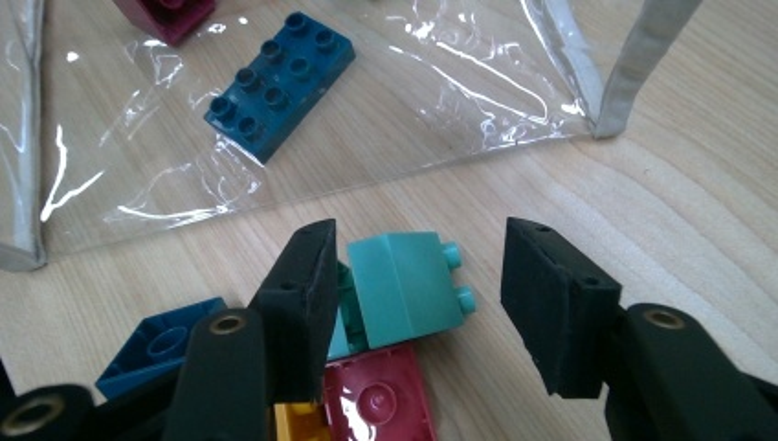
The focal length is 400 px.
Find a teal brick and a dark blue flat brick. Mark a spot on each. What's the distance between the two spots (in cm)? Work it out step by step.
Teal brick: at (404, 283), depth ≈ 11.6 cm
Dark blue flat brick: at (279, 83), depth ≈ 16.5 cm
Difference in the image plane ≈ 9.0 cm
Depth difference = 16.5 - 11.6 = 4.9 cm
Straight-line distance = √(difference in the image plane² + depth difference²) = √(9.0² + 4.9²) = 10.2 cm
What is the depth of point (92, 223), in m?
0.17
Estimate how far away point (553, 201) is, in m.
0.15
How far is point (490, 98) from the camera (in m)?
0.16
